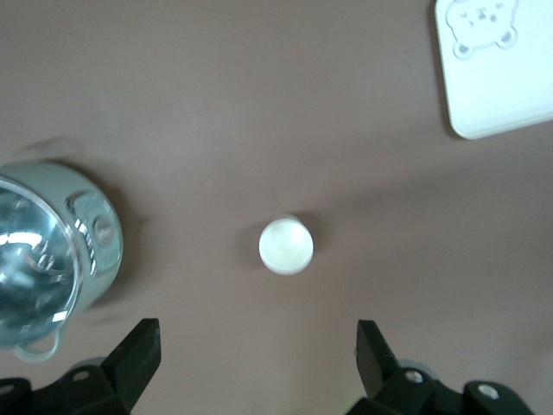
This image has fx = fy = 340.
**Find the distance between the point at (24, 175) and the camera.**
The depth of the point at (24, 175) is 43 cm.

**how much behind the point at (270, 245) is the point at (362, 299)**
The depth offset of the point at (362, 299) relative to the point at (270, 245) is 10 cm.

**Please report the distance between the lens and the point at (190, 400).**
Looking through the camera, the point at (190, 400) is about 63 cm away.

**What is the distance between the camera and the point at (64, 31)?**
In this image, the depth of the point at (64, 31) is roughly 49 cm.

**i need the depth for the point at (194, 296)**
From the lens, the point at (194, 296) is about 58 cm away.

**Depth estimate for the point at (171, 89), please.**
The distance between the lens and the point at (171, 89) is 51 cm.

